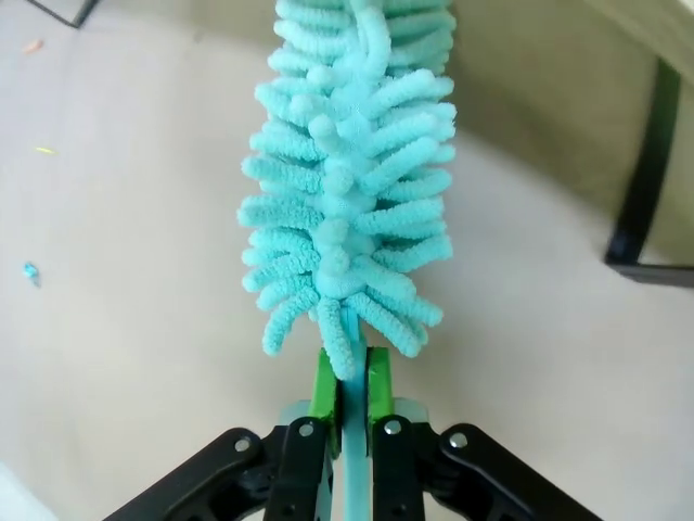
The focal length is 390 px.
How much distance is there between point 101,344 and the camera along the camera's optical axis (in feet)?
0.721

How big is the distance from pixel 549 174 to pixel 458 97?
0.203 feet

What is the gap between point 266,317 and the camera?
0.203 m

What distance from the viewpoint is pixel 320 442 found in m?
0.093

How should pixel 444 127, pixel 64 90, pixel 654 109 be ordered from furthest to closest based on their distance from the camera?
pixel 64 90 > pixel 654 109 > pixel 444 127

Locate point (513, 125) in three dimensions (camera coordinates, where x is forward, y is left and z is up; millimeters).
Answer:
(181, -86, 74)

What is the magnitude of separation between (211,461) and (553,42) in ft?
0.815

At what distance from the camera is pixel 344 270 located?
0.113 m

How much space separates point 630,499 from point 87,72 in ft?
1.589

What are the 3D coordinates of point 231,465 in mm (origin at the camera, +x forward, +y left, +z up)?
(84, 28, -48)

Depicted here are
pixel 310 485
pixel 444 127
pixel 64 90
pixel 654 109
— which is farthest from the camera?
pixel 64 90

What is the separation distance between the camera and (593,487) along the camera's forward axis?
18.5cm

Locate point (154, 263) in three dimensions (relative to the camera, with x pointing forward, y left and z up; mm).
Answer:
(210, 113, 3)

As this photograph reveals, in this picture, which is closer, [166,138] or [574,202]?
[574,202]

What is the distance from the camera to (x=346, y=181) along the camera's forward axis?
111 millimetres

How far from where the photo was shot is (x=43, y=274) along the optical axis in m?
0.224

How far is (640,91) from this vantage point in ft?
0.552

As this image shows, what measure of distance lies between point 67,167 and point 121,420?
7.01 inches

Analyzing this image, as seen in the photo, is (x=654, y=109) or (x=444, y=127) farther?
(x=654, y=109)

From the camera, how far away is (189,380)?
8.36 inches

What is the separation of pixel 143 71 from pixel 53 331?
19.3cm

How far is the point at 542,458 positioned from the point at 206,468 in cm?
19.2
